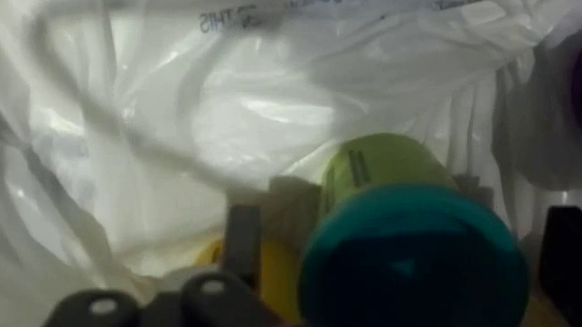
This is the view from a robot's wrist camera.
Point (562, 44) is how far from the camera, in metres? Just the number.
0.176
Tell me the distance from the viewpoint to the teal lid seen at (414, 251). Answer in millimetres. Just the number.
142
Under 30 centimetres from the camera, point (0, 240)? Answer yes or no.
yes
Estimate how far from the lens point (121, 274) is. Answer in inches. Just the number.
7.7
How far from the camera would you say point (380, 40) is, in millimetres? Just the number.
170
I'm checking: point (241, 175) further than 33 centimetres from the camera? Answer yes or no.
no
